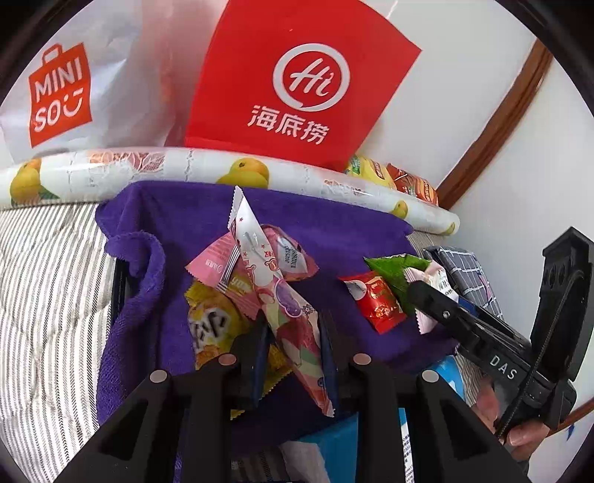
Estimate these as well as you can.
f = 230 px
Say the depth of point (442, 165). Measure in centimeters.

~50.9 cm.

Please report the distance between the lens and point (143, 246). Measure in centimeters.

~13.1 cm.

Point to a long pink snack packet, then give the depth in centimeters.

(286, 297), 10.3 cm

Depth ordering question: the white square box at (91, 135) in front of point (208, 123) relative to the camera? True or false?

I don't see a white square box.

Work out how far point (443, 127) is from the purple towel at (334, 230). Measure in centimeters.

~44.7 cm.

